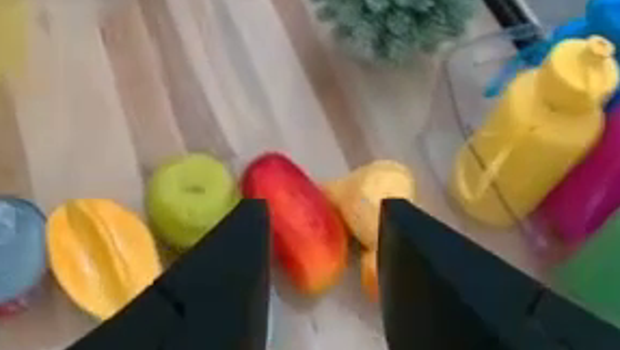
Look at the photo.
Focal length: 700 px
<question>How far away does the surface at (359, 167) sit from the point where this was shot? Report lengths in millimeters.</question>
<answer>571 millimeters</answer>
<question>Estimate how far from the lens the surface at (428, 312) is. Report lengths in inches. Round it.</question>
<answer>3 inches</answer>
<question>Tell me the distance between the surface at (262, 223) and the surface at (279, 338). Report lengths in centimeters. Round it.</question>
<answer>46 centimeters</answer>
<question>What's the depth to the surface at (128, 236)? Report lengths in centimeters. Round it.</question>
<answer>51 centimeters</answer>
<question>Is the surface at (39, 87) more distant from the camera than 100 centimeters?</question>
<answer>no</answer>
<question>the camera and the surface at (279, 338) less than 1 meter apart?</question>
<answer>yes</answer>
